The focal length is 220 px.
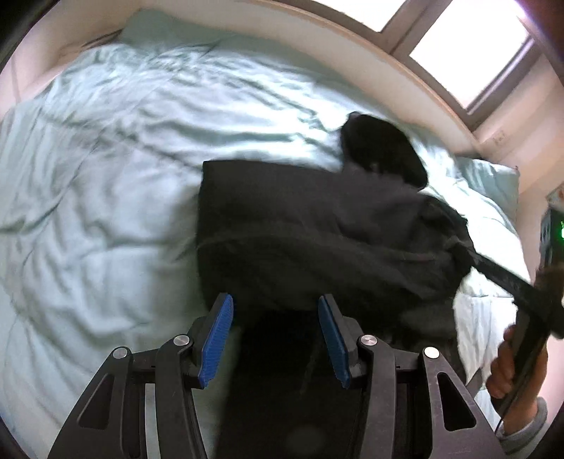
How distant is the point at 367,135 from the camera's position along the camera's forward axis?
399 mm

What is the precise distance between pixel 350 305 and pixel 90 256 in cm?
26.0

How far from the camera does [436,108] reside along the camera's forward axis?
0.580m

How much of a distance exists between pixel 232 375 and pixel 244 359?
0.022 meters

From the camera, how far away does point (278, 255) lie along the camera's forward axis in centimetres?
14.5

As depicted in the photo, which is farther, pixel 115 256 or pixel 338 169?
pixel 338 169

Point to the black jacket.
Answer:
(317, 230)

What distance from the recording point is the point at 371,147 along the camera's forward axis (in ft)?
1.353

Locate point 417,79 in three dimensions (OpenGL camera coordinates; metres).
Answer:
(0.514, 0.588, -0.511)

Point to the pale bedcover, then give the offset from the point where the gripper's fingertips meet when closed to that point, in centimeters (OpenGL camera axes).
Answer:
[123, 159], offset (-21.1, 14.5, -10.1)

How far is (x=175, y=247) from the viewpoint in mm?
225

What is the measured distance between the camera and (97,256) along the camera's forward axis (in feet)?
0.583

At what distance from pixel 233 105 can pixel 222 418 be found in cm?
48.2

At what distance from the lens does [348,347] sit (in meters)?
0.068

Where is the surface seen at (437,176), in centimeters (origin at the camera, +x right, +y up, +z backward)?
(60.6, 23.8, -63.6)

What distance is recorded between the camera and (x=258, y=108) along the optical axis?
37.9cm

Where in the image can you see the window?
(469, 53)

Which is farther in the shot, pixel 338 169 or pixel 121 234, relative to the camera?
pixel 338 169

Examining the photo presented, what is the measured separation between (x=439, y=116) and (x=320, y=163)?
726 mm

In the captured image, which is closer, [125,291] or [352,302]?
[352,302]
